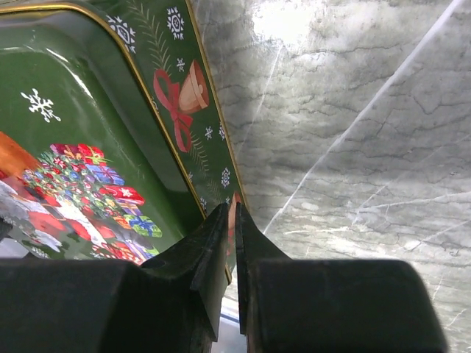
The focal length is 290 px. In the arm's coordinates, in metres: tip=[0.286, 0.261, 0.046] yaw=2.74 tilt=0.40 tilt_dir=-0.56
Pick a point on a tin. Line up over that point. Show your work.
Tin: pixel (88, 147)
Spot straight below the gripper: (253, 169)
Offset right in the picture ≈ -0.038 m
Offset up in the picture ≈ 0.056 m
Picture right, in the arm's axes = (cos(yaw), sin(yaw)) = (cos(2.74), sin(2.74)) = (-0.920, 0.391)
Picture up, in the arm's axes = (-sin(yaw), cos(yaw)) = (-0.391, -0.920)
Move = offset right * picture right + offset up * picture up = -0.038 * (-0.920, 0.391) + 0.056 * (-0.391, -0.920) = (0.013, -0.066) m
Target = tip + move = (0.286, 0.261) + (0.013, -0.066) = (0.299, 0.195) m
Distance to move = sqrt(0.013^2 + (-0.066)^2) = 0.067 m
Lined up before the move (within 0.02 m)? 0.067 >= 0.02, so no
